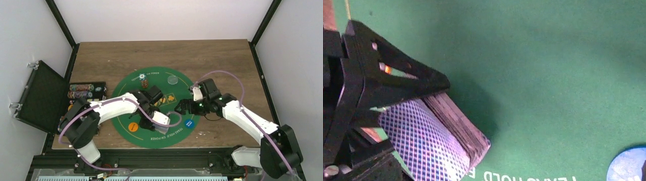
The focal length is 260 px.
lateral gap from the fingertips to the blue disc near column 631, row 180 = 65 mm to the right
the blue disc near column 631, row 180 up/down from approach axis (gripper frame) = 47 mm down
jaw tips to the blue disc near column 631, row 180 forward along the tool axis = 40 mm
